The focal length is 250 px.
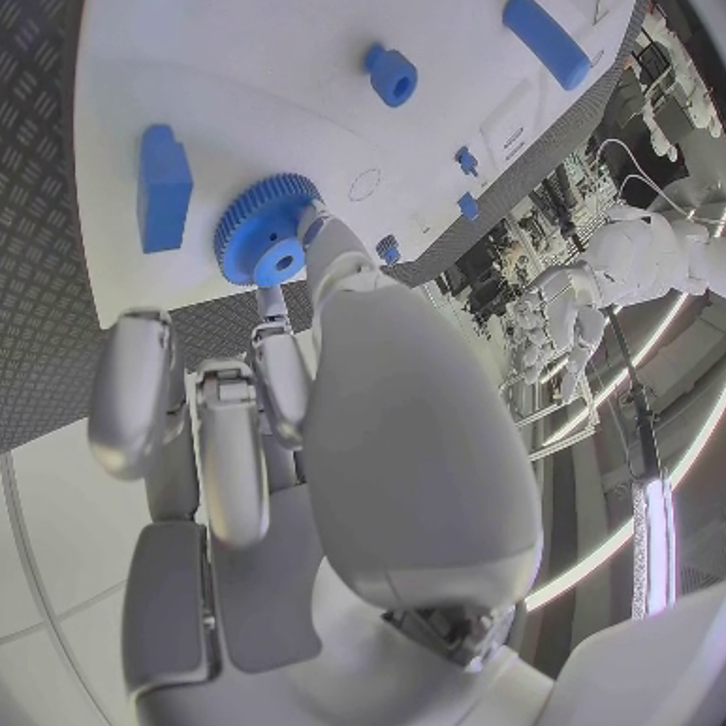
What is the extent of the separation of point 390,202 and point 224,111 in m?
0.148

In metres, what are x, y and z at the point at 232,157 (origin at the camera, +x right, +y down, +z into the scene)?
(-0.048, -0.061, 0.073)

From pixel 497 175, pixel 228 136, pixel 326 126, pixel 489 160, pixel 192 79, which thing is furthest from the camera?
pixel 497 175

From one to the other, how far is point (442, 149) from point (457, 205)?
15.3 centimetres

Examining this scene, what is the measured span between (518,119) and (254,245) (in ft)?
0.754

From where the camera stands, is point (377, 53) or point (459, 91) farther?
point (459, 91)

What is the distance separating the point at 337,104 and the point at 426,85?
5.2cm

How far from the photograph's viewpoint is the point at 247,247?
10.6 cm

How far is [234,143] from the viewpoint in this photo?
0.069 m

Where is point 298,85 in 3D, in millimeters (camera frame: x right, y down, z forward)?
(-20, -74, 63)

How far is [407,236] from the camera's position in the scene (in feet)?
0.906

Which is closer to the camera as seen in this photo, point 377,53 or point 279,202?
point 377,53

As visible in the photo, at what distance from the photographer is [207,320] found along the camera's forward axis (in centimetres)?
16.8

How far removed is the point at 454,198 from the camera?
0.265 m

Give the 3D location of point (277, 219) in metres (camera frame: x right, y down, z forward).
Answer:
(-0.039, -0.053, 0.105)

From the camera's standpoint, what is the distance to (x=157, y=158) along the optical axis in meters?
0.043

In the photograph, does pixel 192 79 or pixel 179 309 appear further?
pixel 179 309

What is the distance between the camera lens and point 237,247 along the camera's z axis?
10.2 cm

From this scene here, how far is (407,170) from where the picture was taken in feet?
0.515

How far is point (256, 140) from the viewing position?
7.4 cm

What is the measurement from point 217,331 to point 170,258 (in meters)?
0.106

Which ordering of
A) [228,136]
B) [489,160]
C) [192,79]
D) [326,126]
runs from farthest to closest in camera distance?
[489,160] → [326,126] → [228,136] → [192,79]

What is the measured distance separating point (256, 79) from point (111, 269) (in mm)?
85
